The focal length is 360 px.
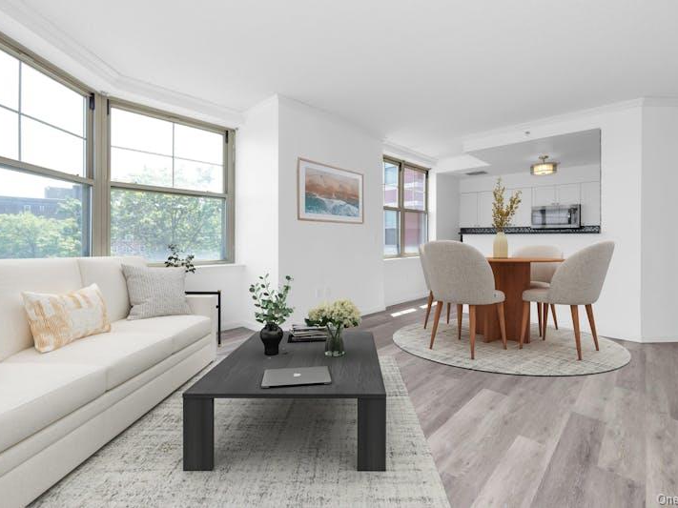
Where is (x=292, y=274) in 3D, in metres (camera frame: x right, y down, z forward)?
(-0.49, 0.22, 3.88)

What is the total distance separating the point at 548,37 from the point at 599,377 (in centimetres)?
248

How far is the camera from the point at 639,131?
140 inches

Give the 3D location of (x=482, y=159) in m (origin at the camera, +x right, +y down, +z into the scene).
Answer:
(2.24, -1.46, 5.49)

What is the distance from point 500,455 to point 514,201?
2.54m

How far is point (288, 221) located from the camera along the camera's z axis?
382cm

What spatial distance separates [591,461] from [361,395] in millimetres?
1077

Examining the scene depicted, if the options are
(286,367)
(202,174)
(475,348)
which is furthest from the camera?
(202,174)

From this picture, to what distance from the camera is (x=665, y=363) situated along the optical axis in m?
2.79

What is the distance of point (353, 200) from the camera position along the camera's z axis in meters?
4.55

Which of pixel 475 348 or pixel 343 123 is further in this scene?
pixel 343 123

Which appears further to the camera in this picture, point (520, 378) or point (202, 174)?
point (202, 174)

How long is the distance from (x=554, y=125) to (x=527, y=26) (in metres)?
2.21

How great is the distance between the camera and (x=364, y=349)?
83.1 inches

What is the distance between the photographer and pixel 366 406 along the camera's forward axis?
148 centimetres

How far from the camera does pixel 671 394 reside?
221cm

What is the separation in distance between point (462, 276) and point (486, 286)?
0.21 metres

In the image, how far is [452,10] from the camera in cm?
231

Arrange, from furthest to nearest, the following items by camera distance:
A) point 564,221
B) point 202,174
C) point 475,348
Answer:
point 564,221
point 202,174
point 475,348

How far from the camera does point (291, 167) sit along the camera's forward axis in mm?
3858

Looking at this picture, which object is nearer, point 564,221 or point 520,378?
point 520,378

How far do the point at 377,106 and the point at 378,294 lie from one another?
244cm

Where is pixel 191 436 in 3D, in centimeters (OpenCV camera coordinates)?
(-61, 76, 153)
